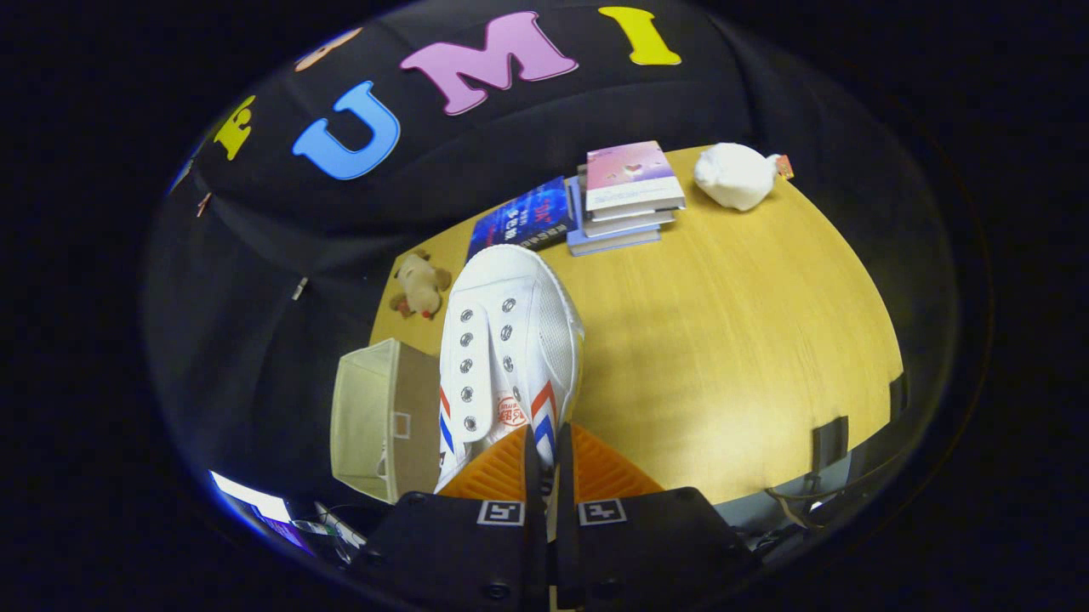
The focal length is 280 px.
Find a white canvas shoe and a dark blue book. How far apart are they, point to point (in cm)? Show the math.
White canvas shoe: at (512, 328), depth ≈ 15.1 cm
Dark blue book: at (531, 222), depth ≈ 52.0 cm
Offset in the image plane ≈ 22.2 cm
Depth offset = 52.0 - 15.1 = 36.9 cm
Total distance = √(offset in the image plane² + depth offset²) = √(22.2² + 36.9²) = 43.1 cm
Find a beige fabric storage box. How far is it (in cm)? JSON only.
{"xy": [387, 405], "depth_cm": 29.5}
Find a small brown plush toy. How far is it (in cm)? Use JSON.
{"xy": [425, 281], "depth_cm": 62.0}
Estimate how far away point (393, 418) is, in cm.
28.9
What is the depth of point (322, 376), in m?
0.75
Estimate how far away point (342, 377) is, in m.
0.39
